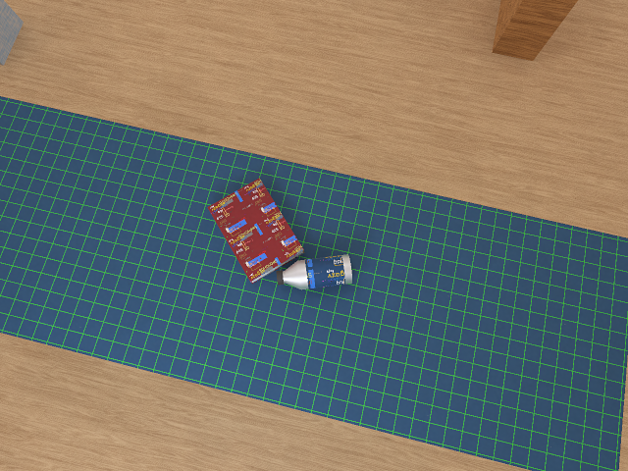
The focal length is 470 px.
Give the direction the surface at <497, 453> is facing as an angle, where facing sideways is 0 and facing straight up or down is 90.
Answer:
90°
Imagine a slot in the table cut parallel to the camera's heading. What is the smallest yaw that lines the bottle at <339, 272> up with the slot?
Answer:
84°
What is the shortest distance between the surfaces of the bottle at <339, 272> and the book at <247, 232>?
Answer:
9 millimetres
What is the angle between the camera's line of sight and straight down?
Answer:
14°
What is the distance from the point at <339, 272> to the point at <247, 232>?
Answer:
219 millimetres
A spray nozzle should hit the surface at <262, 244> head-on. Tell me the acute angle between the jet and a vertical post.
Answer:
0°
